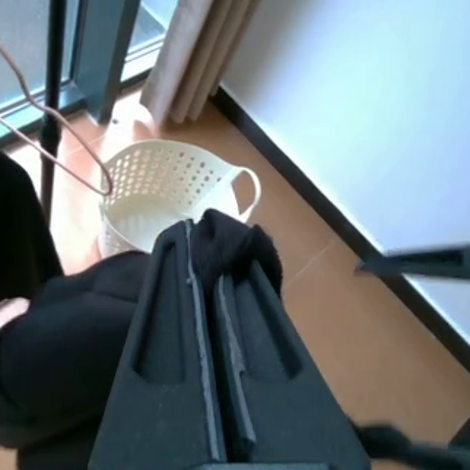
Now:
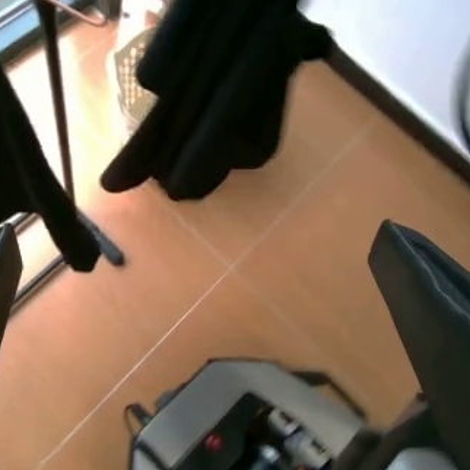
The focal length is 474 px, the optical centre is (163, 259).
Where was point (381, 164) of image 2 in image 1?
[338, 283]
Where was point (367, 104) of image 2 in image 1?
[327, 226]
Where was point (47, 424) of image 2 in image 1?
out of view
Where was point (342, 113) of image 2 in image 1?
[305, 232]
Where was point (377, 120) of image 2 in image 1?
[336, 242]
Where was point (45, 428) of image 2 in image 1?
out of view
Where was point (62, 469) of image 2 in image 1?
out of view
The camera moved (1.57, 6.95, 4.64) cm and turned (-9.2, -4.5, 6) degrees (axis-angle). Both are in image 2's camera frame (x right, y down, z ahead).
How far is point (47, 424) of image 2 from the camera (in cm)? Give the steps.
In image 1: out of view, so can't triangulate
Depth ≈ 122.6 cm
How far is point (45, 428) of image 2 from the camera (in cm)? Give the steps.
In image 1: out of view, so can't triangulate
Depth ≈ 122.4 cm
